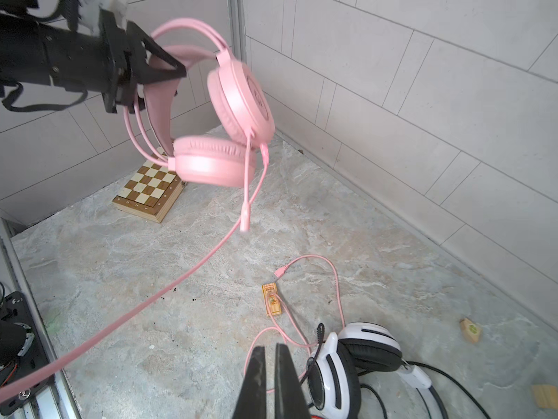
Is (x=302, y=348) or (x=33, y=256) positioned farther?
(x=33, y=256)

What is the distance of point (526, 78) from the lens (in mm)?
366

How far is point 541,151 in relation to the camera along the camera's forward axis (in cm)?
39.0

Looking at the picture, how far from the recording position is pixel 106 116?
591mm

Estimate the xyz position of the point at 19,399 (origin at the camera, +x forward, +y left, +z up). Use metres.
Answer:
(0.347, 0.427, -0.291)

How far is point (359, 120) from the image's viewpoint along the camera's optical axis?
589 millimetres

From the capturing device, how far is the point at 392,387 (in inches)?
15.77

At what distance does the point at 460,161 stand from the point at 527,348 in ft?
1.174

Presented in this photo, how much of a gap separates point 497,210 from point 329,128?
0.401m

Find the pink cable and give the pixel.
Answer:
(130, 314)

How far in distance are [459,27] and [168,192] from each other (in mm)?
620

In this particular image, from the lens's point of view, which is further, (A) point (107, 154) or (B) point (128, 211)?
(A) point (107, 154)

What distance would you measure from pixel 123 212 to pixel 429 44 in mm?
707

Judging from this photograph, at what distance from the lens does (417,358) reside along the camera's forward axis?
0.430m

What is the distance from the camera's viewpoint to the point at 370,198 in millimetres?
646

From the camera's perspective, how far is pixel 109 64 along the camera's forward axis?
287 millimetres

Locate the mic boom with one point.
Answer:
[245, 214]

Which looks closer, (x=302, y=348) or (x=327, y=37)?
(x=302, y=348)

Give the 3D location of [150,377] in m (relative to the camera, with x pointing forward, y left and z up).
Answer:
(0.383, 0.225, -0.274)
